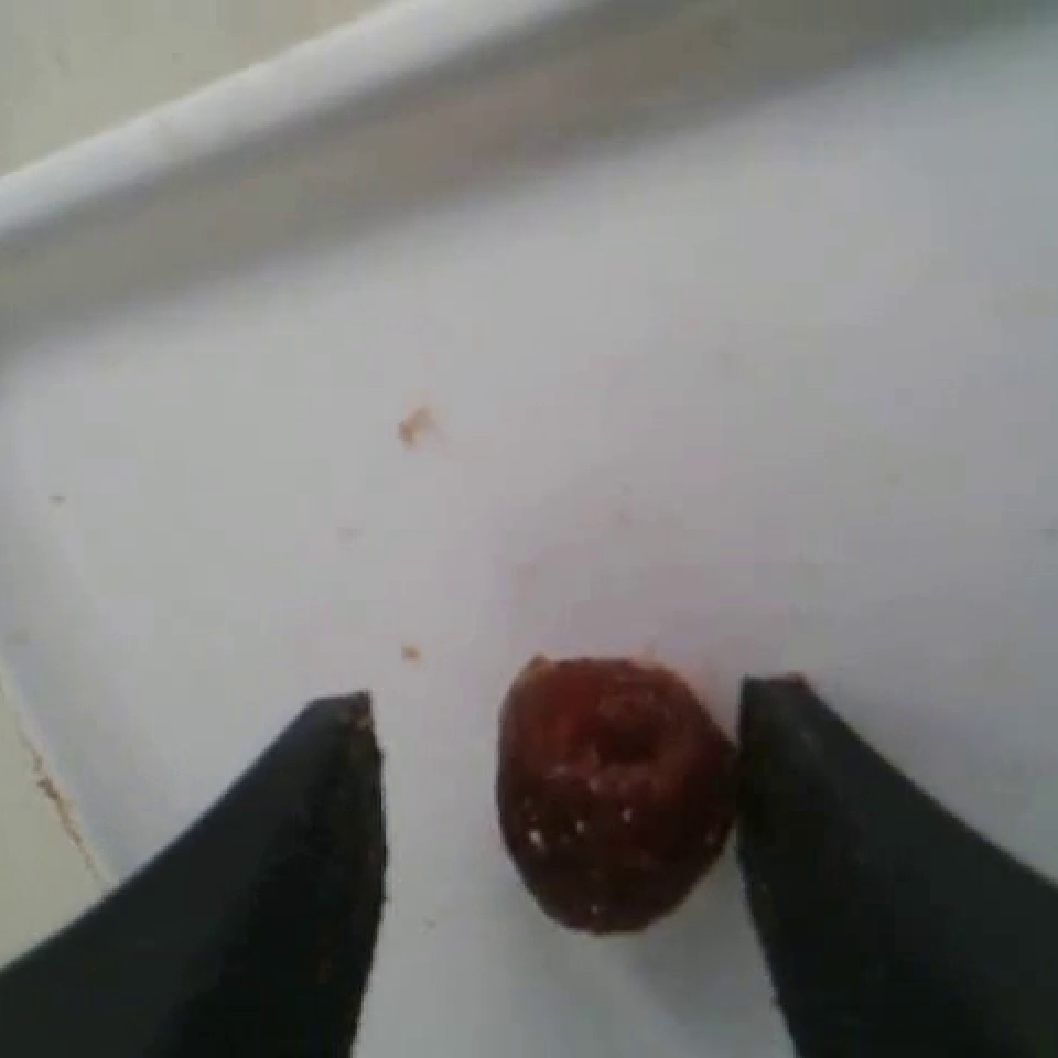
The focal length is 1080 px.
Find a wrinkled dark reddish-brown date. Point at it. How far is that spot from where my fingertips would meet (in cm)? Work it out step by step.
Where the fingertips would meet: at (554, 767), depth ~ 12.0 cm
Wrinkled dark reddish-brown date: at (616, 794), depth ~ 11.2 cm
Ahead = object depth - fingertip depth = 11.2 - 12.0 = -0.8 cm
Right of the fingertips ~ 0.6 cm
Down from the fingertips ~ 0.1 cm
Distance = sqrt(ahead**2 + right**2 + down**2) = sqrt((-0.8)**2 + 0.6**2 + 0.1**2) = 1.0 cm
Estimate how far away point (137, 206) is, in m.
0.133
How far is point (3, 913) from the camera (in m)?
0.222
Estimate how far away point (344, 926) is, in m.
0.102
